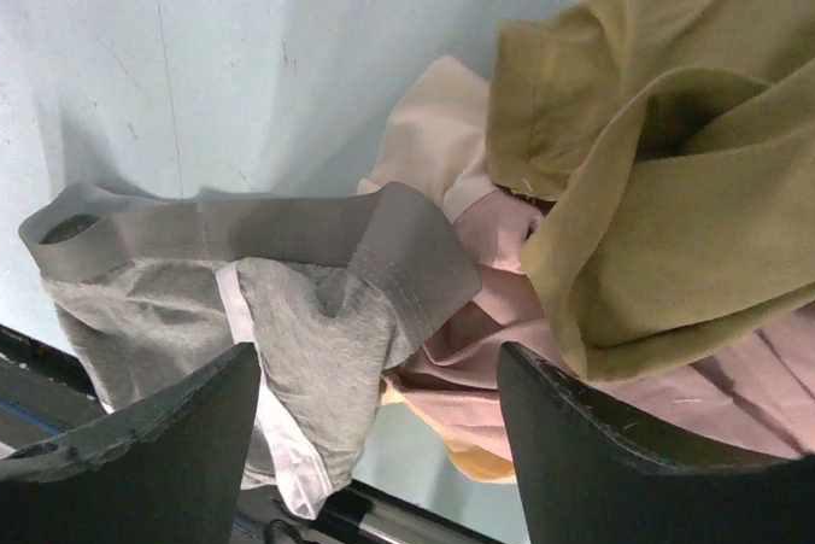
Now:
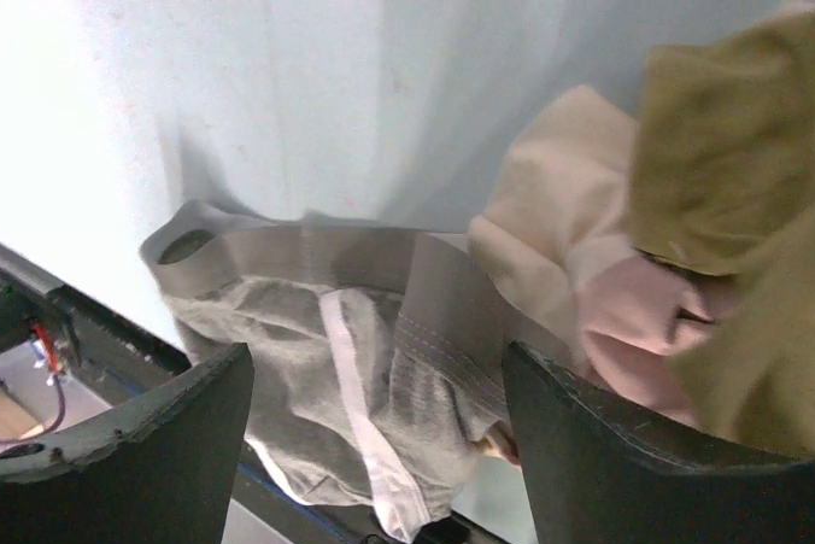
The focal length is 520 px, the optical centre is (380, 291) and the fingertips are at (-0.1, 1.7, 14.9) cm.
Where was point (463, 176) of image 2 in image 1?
[350, 144]
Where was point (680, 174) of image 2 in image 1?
[526, 124]
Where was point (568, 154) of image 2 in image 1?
[438, 116]
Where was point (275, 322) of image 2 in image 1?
[170, 303]
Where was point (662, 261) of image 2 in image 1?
[515, 192]
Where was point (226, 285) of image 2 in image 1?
[115, 268]
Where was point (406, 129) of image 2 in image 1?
[297, 102]
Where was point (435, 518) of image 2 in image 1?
[337, 486]
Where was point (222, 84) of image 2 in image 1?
[108, 60]
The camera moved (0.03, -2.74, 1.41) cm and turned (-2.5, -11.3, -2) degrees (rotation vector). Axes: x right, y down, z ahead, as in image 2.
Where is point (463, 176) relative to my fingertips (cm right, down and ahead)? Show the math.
Same point in image 1: (350, 144)
Lens distortion: small
Without the rotation = (350, 144) rotated by (2.5, 11.3, 2) degrees = (459, 118)
Shift in y = 118 - 176 = -58 px
Pixels from centre = 118 - 291 = -173 px
Depth = (focal length · move down - pixels from centre · move ahead) / shift = (520 · (-2.74) - (-173) · 1.41) / (-58) = (-1424.8 - (-243.93)) / (-58) = -1180.87 / (-58) = 20.4 cm
Right of the camera = (x - centre x) · depth / focal length = (463 - 380) · 20.4 / 520 = 3.3 cm
Down from the camera = (y - centre y) · depth / focal length = (176 - 291) · 20.4 / 520 = -4.5 cm
Offset = (right, down, depth) - fingertips = (3.3, -4.5, 20.4) - (-0.1, 1.7, 14.9) = (3.4, -6.2, 5.5) cm
Would closing now pinch that exact spot? no
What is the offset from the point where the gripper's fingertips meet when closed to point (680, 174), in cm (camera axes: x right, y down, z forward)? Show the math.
Same point in image 1: (526, 124)
Lens distortion: small
Without the rotation = (526, 124) rotated by (2.5, 11.3, 2) degrees = (655, 91)
Shift in y = 91 - 174 = -83 px
Pixels from centre = 91 - 291 = -200 px
Depth = (focal length · move down - pixels from centre · move ahead) / shift = (520 · (-2.74) - (-200) · 1.41) / (-83) = (-1424.8 - (-282)) / (-83) = -1142.8 / (-83) = 13.8 cm
Right of the camera = (x - centre x) · depth / focal length = (680 - 380) · 13.8 / 520 = 8.0 cm
Down from the camera = (y - centre y) · depth / focal length = (174 - 291) · 13.8 / 520 = -3.1 cm
Offset = (right, down, depth) - fingertips = (8.0, -3.1, 13.8) - (-0.1, 1.7, 14.9) = (8.1, -4.8, -1.1) cm
Would closing now pinch that exact spot? no
